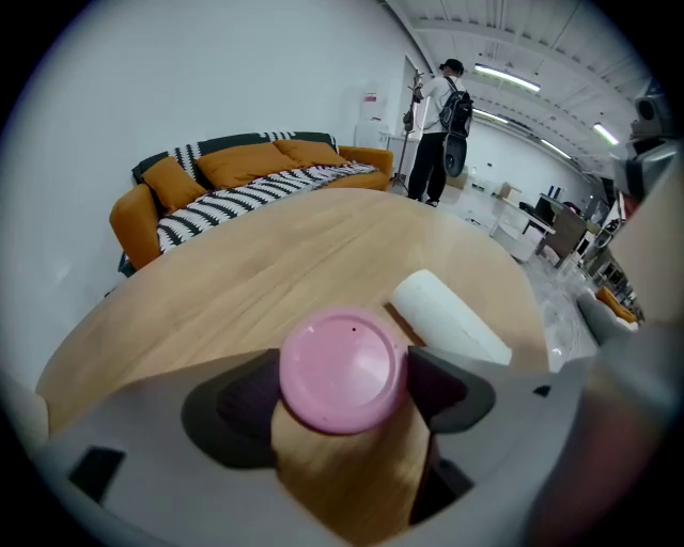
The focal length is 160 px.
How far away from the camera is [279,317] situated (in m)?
0.13

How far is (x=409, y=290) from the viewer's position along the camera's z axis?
0.13 meters

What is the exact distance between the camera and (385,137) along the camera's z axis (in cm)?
162.1

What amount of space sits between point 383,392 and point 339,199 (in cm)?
35.4

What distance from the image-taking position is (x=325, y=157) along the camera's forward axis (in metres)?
1.05

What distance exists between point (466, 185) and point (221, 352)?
4.90 meters

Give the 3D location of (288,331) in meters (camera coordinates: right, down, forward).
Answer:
(-0.043, 0.048, 0.119)

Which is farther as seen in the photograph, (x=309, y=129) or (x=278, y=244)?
(x=309, y=129)

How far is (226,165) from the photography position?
0.61 meters

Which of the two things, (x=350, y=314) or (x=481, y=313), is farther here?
(x=481, y=313)

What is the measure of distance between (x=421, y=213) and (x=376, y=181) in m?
1.04

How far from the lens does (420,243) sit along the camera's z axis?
23.2cm

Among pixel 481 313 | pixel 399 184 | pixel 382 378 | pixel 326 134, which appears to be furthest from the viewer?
pixel 399 184

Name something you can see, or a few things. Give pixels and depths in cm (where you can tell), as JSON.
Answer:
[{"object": "white cup", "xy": [450, 317], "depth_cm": 10.6}, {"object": "person", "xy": [438, 108]}, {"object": "pink-lidded cup", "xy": [343, 368], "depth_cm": 8.0}]

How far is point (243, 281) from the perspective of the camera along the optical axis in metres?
0.15

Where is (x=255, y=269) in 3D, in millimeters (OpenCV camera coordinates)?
(-96, -2, 165)

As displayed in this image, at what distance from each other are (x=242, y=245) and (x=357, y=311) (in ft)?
0.61

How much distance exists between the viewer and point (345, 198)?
1.157 ft
